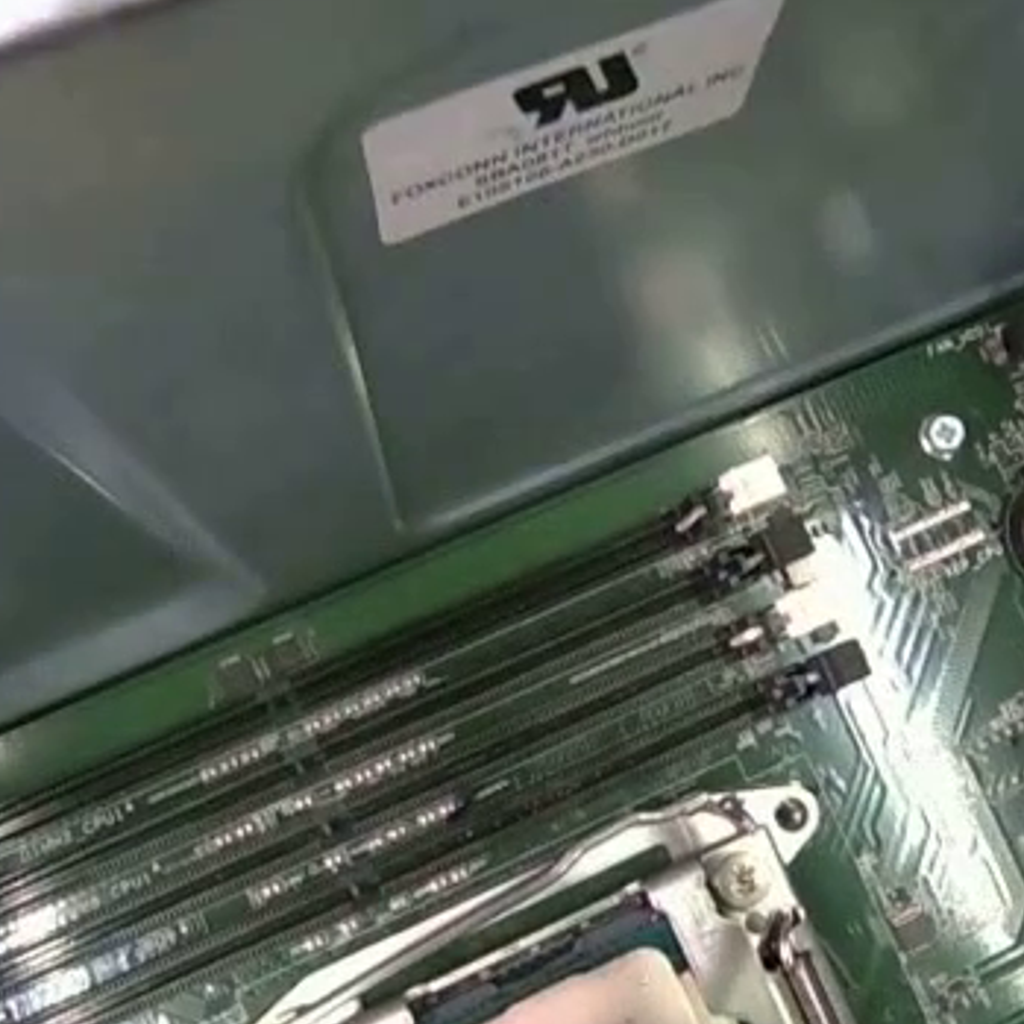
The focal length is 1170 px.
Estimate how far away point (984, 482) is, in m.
0.20
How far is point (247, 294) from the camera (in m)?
0.08
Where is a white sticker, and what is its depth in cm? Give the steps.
Location: (447, 159)
Edges: (372, 188), (763, 43)
Span in pixels = √((763 - 372)² + (188 - 43)²) = 417 px
True span ≈ 2.9 cm
Distance from the camera = focal length · true span / span in pixels = 1170 · 2.9 / 417 = 8.1 cm
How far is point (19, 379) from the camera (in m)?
0.08
